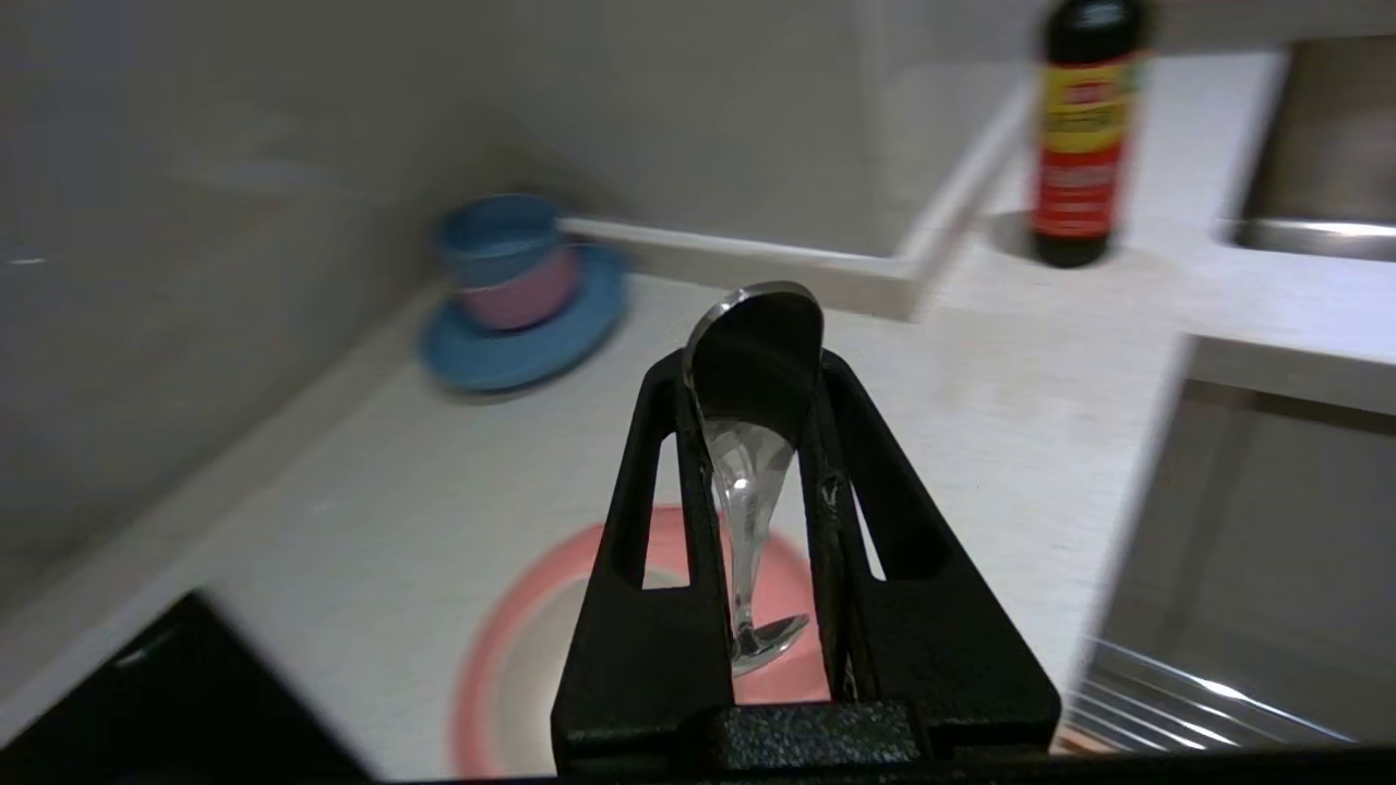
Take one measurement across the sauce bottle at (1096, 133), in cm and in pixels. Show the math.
True size ≈ 5.3 cm
Edge pixels: (1041, 130), (1128, 135)
Size in the image = √((1128 − 1041)² + (135 − 130)²) = 87 px
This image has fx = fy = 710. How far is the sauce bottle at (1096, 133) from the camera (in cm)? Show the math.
Depth = focal length × true size / size in the image = 710 × 5.3 / 87 = 43.3 cm
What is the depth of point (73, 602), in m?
0.52
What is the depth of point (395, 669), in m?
0.42
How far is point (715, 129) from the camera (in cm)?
52.0
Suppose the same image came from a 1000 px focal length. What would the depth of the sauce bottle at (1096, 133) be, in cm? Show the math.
Depth = focal length × true size / size in the image = 1000 × 5.3 / 87 = 60.9 cm
